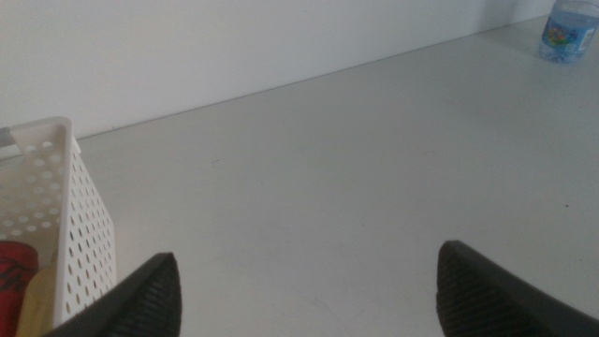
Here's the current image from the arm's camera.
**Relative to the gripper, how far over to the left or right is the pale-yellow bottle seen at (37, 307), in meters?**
Left: 0.217 m

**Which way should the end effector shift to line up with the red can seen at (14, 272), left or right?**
Left

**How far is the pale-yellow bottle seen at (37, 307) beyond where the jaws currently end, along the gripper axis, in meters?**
0.183 m

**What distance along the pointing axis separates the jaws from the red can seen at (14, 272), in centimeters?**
22.1 cm

